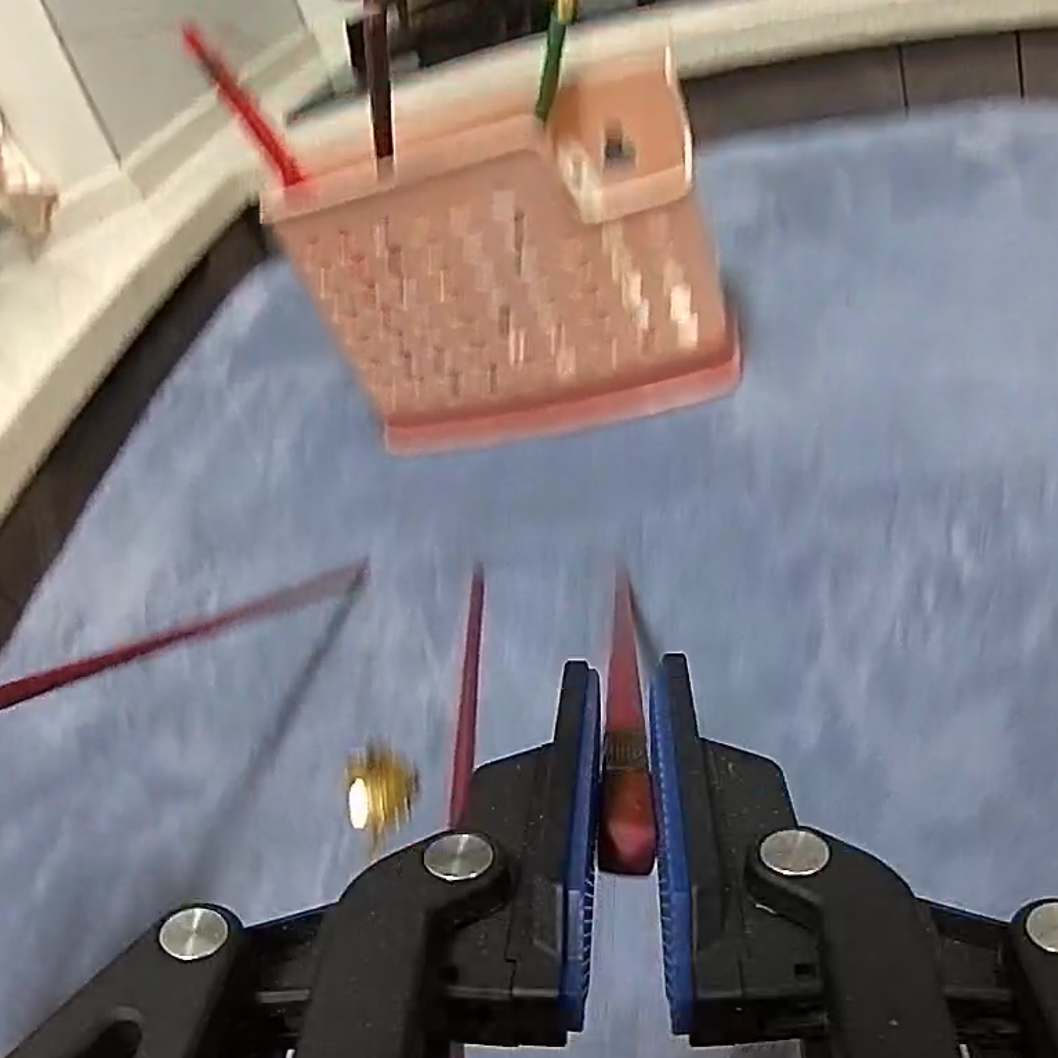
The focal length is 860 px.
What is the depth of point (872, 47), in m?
0.69
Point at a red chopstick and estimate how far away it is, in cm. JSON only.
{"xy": [235, 94], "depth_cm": 34.9}
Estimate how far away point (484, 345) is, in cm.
38.4
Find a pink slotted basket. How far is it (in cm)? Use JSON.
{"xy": [520, 282], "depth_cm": 35.9}
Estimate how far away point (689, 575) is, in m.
0.32
